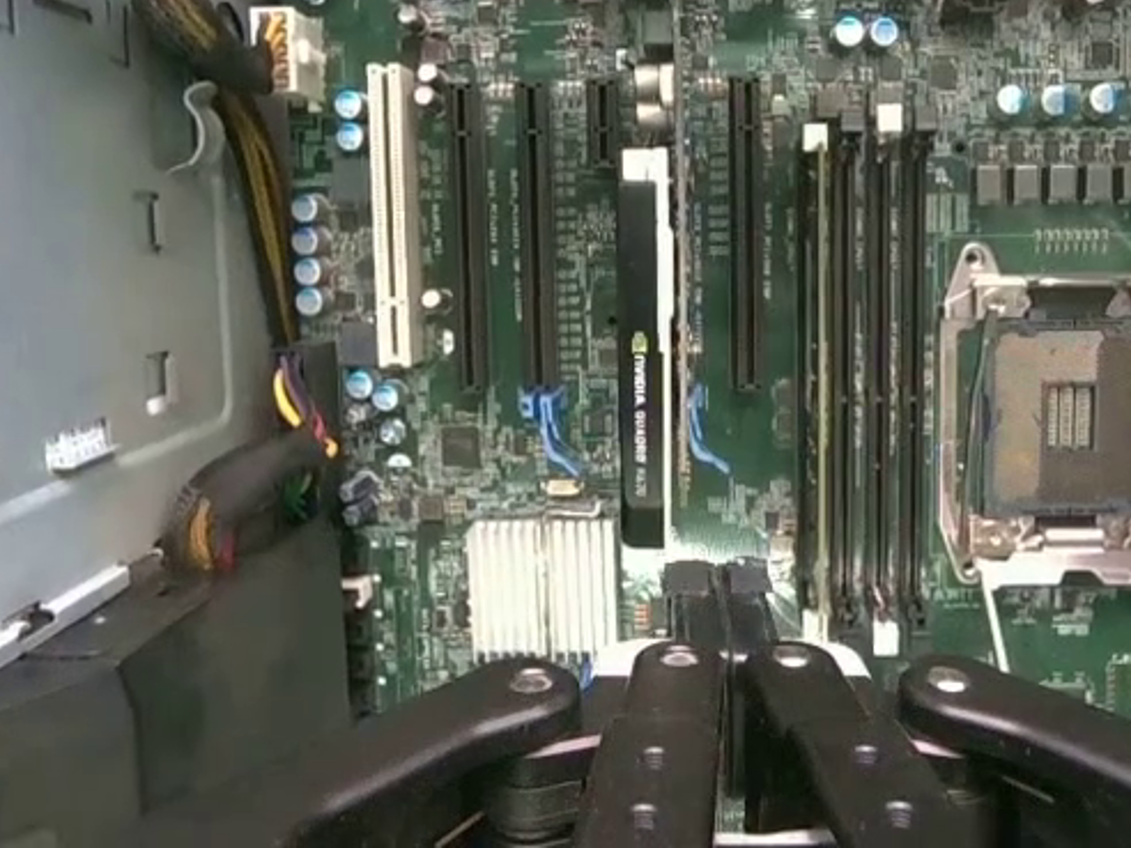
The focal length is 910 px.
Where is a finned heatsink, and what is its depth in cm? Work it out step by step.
Position in the image: (541, 584)
Edges: (471, 587), (618, 582)
Size in the image = sqrt((618 - 471)^2 + (587 - 582)^2) = 147 px
Physical size ≈ 4.5 cm
Distance = focal length * physical size / size in the image = 910 * 4.5 / 147 = 27.9 cm
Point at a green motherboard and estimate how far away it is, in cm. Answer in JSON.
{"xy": [488, 47], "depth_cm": 26.3}
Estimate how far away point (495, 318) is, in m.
0.269
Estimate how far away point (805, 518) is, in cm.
27.0
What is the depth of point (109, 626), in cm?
17.6
